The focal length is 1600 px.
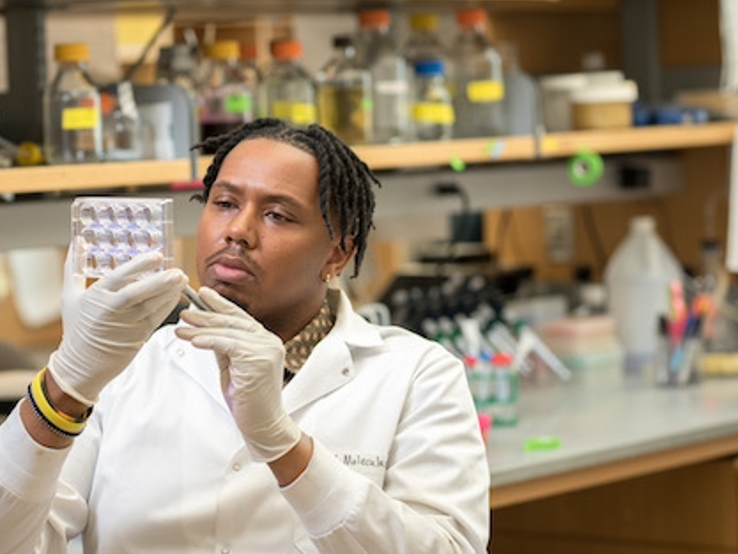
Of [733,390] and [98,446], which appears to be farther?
[733,390]

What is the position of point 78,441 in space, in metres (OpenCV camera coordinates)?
(-0.37, 0.21, 2.00)

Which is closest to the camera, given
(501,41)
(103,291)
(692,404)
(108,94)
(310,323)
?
(103,291)

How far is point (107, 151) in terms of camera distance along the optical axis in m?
2.70

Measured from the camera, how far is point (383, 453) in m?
1.93

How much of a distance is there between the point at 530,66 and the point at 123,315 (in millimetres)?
2566

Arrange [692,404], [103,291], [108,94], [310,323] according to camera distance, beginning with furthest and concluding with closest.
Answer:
1. [692,404]
2. [108,94]
3. [310,323]
4. [103,291]

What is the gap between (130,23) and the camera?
3543 millimetres

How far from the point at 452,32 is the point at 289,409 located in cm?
198

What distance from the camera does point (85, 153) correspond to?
2.64m

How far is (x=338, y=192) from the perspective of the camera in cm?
195

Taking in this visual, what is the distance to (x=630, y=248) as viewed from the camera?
12.6 feet

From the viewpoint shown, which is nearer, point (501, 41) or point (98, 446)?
point (98, 446)

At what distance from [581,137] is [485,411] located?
0.68m

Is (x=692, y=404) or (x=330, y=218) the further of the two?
(x=692, y=404)

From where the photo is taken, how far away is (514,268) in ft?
13.3

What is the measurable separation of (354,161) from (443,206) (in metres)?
1.43

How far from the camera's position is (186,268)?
397 centimetres

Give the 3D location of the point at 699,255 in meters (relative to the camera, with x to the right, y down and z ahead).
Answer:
(0.84, -0.05, 4.10)

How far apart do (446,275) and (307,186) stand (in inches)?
66.0

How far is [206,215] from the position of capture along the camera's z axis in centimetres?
191

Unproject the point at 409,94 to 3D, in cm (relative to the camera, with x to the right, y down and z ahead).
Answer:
(8, -36, 316)

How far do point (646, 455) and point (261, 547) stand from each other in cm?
116
